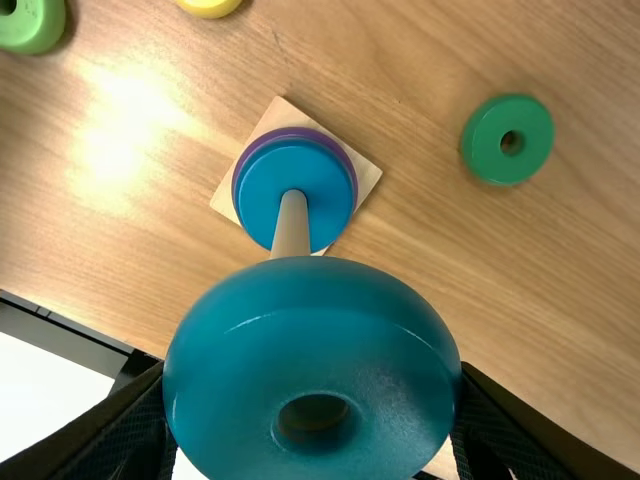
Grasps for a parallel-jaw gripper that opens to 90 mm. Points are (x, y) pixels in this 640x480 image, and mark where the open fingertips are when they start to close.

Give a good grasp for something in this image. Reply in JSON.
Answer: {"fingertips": [[482, 196], [520, 77]]}

